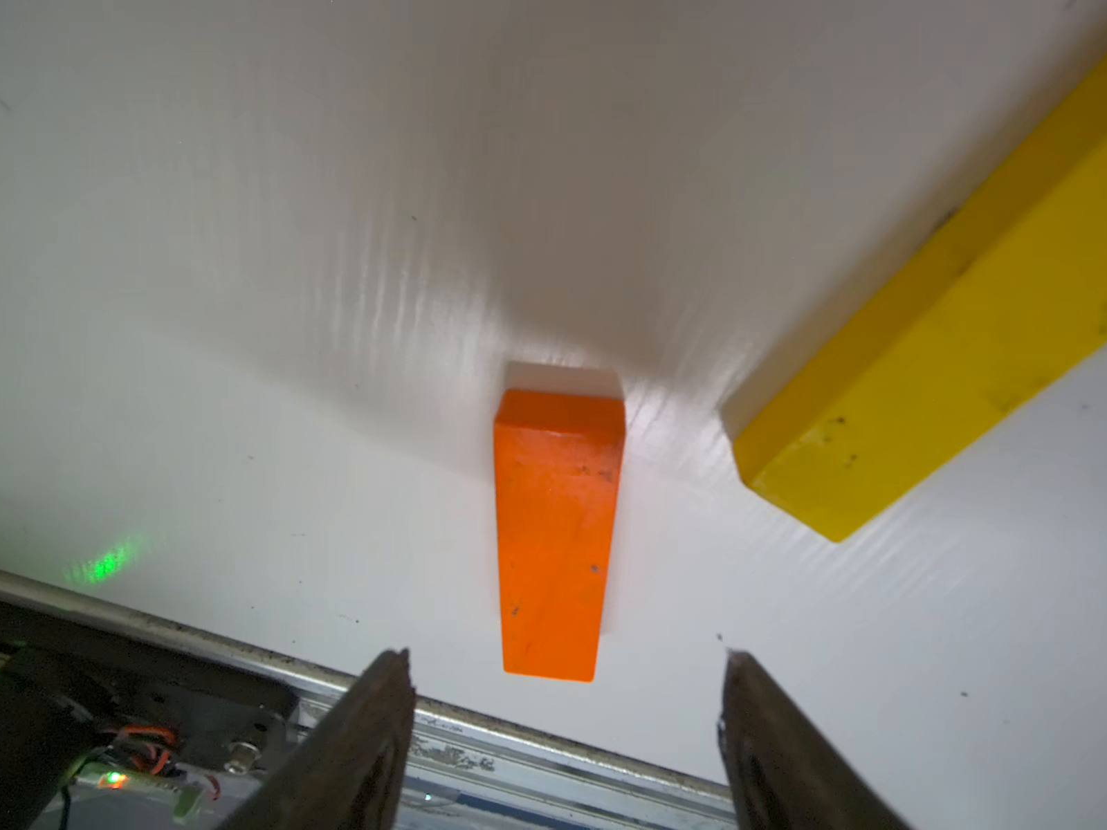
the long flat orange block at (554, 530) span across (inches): 1
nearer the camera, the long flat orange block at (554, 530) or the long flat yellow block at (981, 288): long flat yellow block
